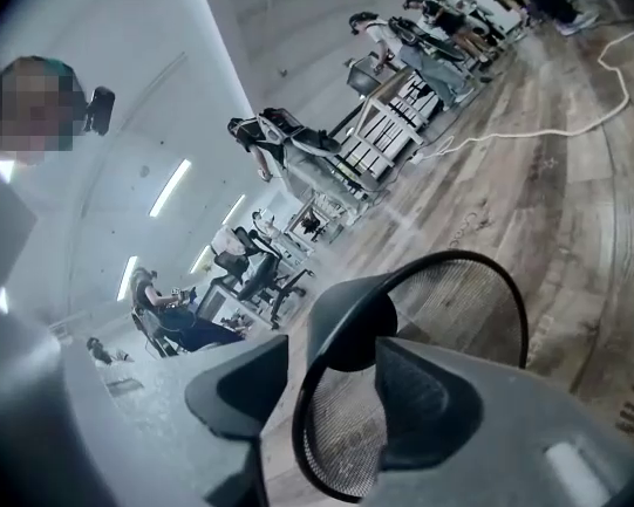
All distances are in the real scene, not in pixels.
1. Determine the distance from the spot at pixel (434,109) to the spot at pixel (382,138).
about 1.27 m
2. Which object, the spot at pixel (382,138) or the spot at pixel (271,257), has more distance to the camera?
the spot at pixel (382,138)
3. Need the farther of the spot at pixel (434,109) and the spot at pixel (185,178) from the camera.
the spot at pixel (185,178)
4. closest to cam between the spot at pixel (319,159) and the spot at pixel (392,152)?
the spot at pixel (319,159)
